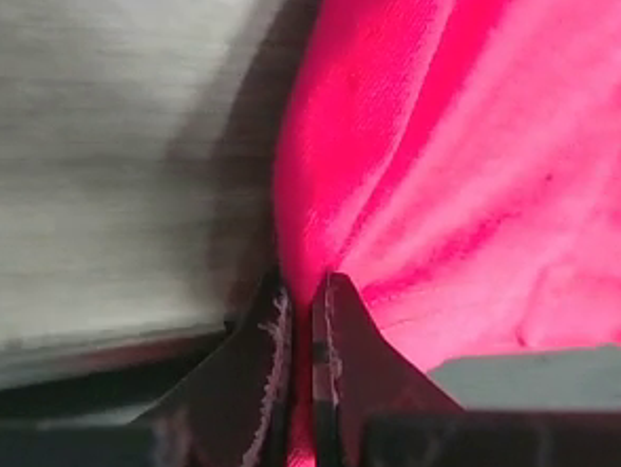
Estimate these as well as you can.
real distance the surface at [96, 229] to the surface at [499, 125]: 81 mm
the surface at [535, 233] camera depth: 190 mm
lens-to-surface at [381, 296] distance: 169 mm
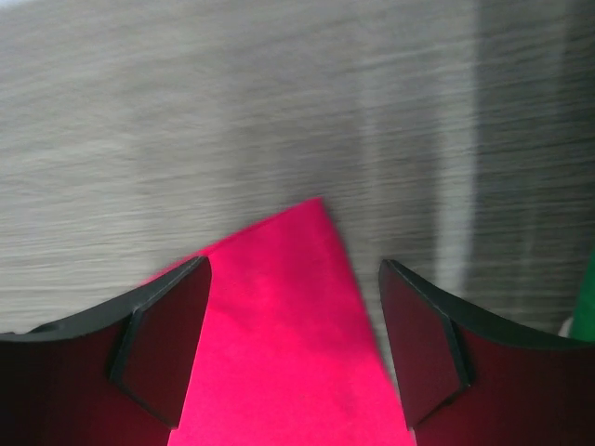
real distance the surface at [9, 132] to the surface at [447, 157]: 219 mm
the surface at [223, 197] camera depth: 167 mm
lens-to-surface at [447, 157] distance: 141 mm
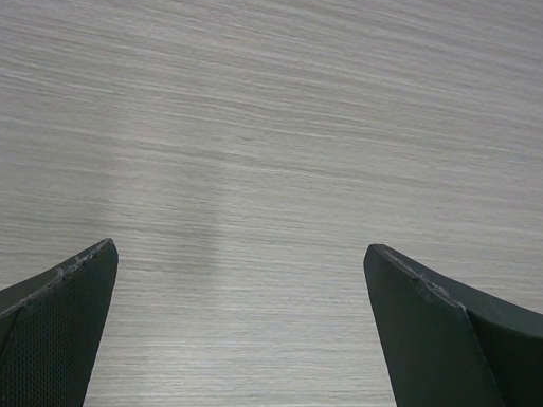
real distance the surface at [254, 196] to the surface at [526, 242]: 292 mm
the surface at [158, 287] camera depth: 320 mm
lens-to-surface at [294, 325] distance: 351 mm
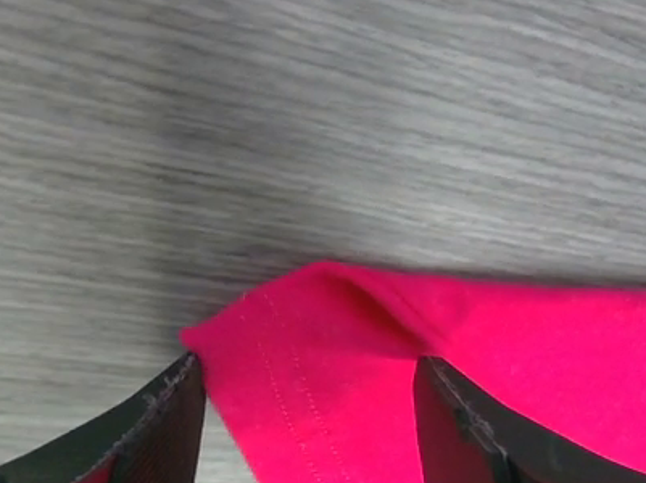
real distance the surface at [211, 226] to the surface at [548, 361]: 97 mm
the surface at [92, 351] camera depth: 143 mm
lens-to-surface at [471, 8] distance: 142 mm
